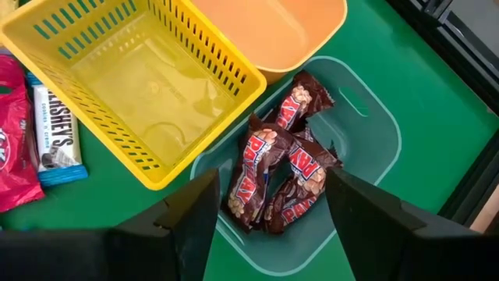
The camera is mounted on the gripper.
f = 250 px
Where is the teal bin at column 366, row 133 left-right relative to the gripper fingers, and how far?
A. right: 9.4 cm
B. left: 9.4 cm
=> A
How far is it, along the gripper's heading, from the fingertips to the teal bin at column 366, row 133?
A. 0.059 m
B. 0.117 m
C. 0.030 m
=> B
